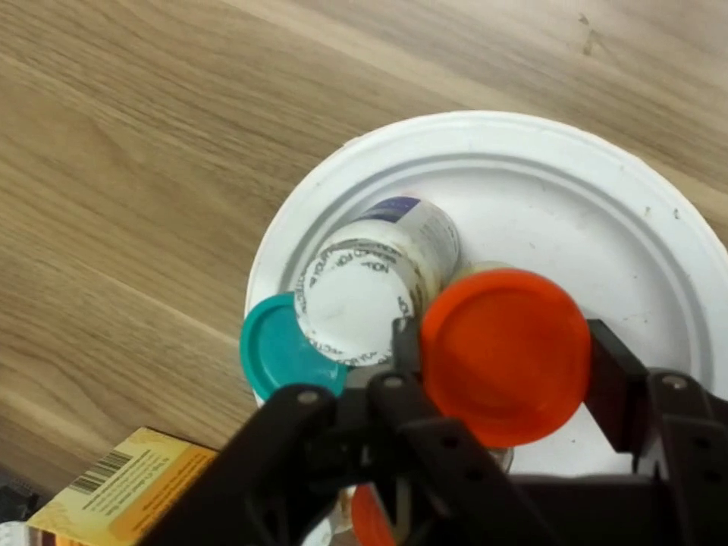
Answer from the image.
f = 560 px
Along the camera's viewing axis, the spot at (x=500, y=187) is 0.229 m out.
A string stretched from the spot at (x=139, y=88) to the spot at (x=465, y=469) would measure 0.254 m.
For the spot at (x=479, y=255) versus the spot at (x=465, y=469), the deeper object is the spot at (x=479, y=255).
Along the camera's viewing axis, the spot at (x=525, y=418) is 0.156 m out.
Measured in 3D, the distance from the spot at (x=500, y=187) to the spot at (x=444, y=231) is 0.032 m.
